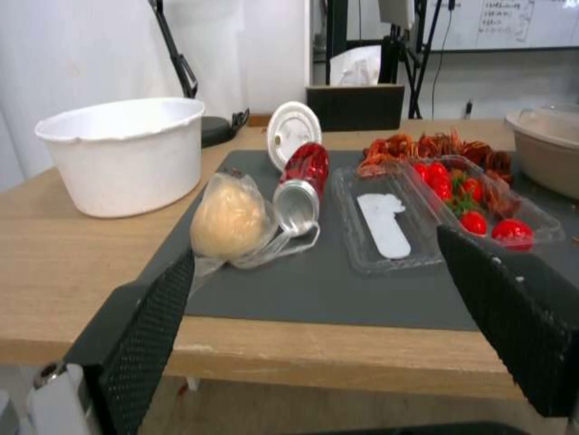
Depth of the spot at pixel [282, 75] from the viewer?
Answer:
approximately 29.7 in
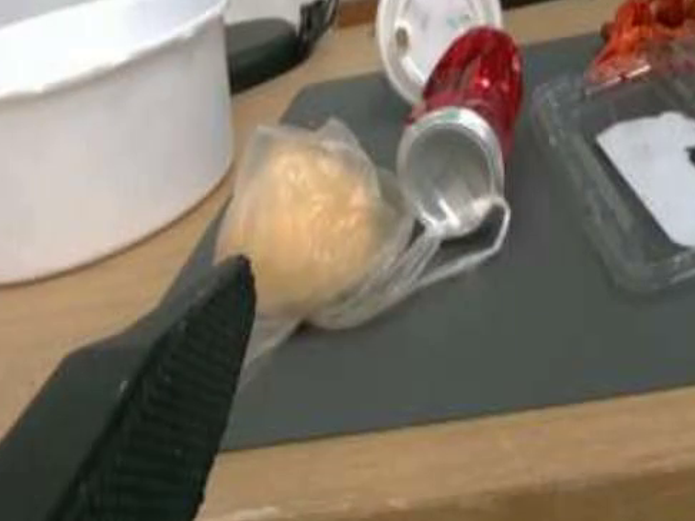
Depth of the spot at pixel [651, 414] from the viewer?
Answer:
approximately 9.1 in
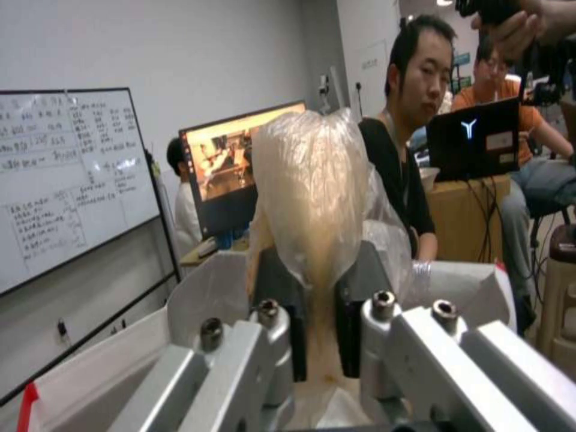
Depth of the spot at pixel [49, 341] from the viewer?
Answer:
approximately 81.4 in
